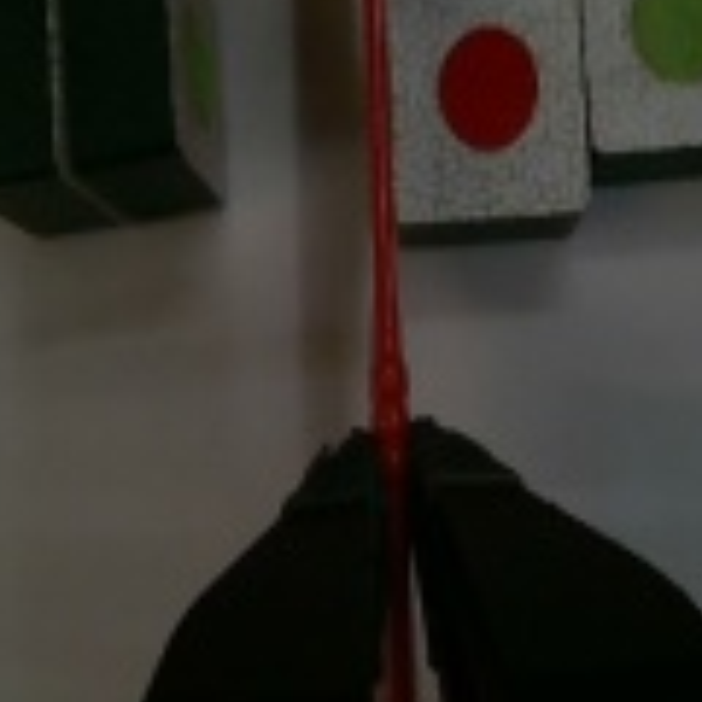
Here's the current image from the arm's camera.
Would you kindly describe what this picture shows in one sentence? A dark two-fingered gripper holds a thin red cord or strand above a pale surface, with several dark-sided blocks with speckled faces and coloured dots nearby.
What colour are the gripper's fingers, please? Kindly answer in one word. Black
From the camera's point of view, which is nearer: pixel [353, 418] or the point at pixel [90, 67]? the point at pixel [90, 67]
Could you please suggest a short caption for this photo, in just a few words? Gripper holding a thin cord
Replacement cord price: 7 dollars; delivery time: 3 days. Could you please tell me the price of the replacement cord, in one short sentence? The replacement cord costs 7 dollars.
Tell me the distance from the viewpoint to pixel [307, 2]. I need it in cm. 17.9 cm
